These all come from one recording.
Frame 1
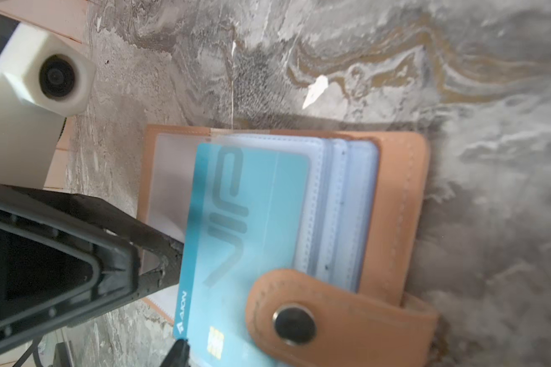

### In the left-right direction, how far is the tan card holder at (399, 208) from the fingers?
4.2 cm to the right

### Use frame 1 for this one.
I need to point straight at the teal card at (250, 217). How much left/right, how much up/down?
0.1 cm to the right and 3.6 cm up

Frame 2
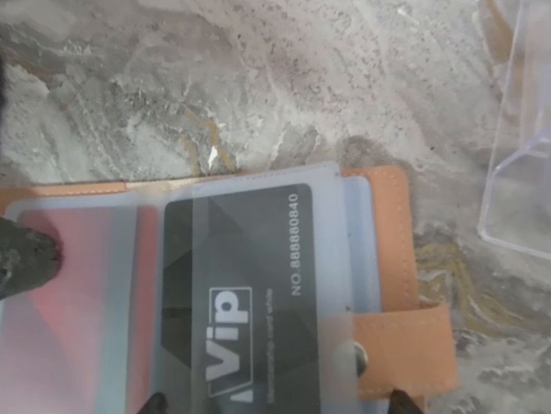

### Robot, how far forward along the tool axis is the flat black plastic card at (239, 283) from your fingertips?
approximately 2.4 cm

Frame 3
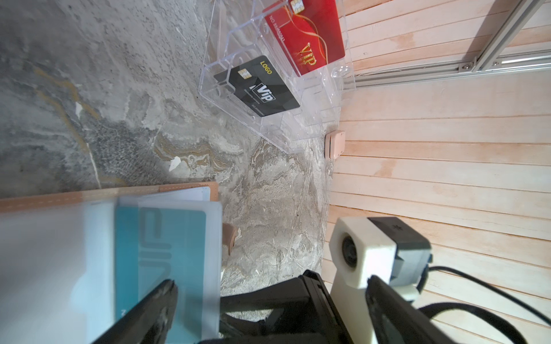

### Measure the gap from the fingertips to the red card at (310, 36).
approximately 19.3 cm

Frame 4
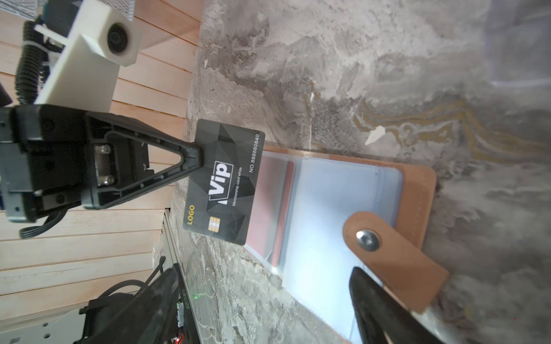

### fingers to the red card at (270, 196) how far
approximately 8.4 cm

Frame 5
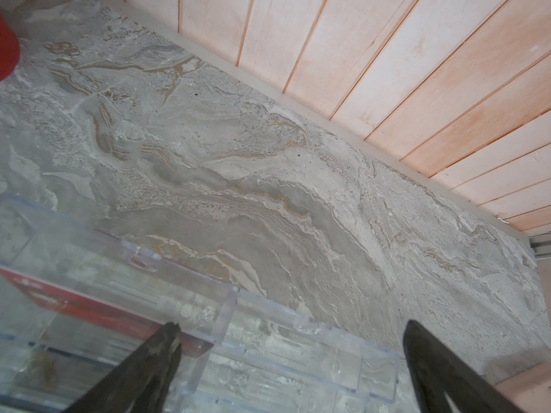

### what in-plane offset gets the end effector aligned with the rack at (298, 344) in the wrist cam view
0.3 cm to the right and 11.2 cm down

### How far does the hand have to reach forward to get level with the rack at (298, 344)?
approximately 7.2 cm

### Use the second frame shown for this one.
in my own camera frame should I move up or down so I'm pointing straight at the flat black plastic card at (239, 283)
up

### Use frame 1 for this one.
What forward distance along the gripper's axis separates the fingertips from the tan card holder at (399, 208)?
approximately 0.6 cm

